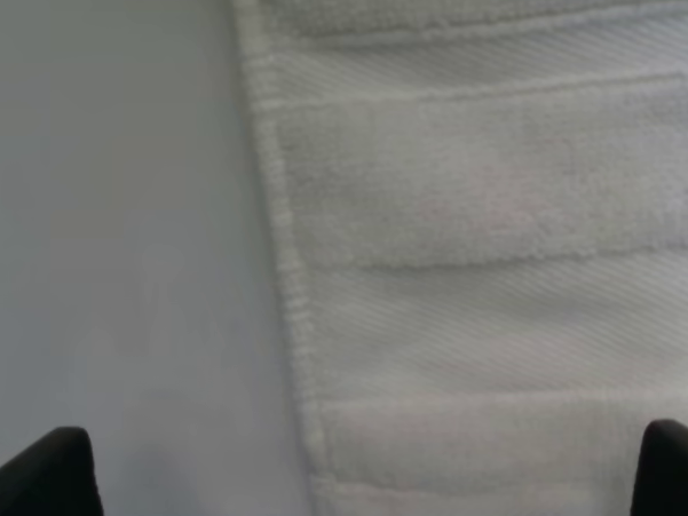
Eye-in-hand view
Input: Check which of pixel (x=72, y=376) and pixel (x=493, y=98) is farther from the camera.
Output: pixel (x=72, y=376)
Input: Where along the depth axis is pixel (x=531, y=409), counting from the camera?
Output: approx. 135 mm
Input: Nearer to camera: pixel (x=91, y=304), or pixel (x=621, y=94)?
Output: pixel (x=621, y=94)
Input: does pixel (x=58, y=376) sit further than 200 mm away from the lens
Yes or no?
Output: no
